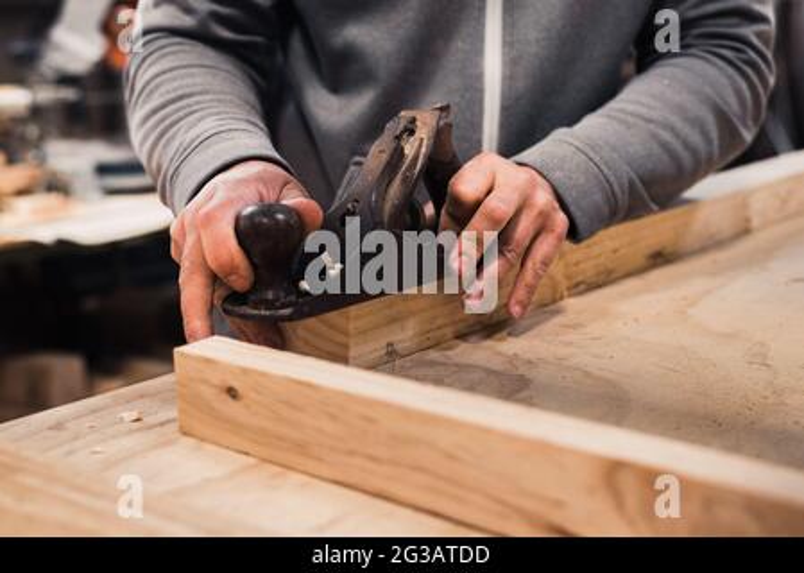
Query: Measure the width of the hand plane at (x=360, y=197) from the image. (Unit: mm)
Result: 75 millimetres.
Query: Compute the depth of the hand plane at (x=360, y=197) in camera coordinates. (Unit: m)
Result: 1.015 metres.
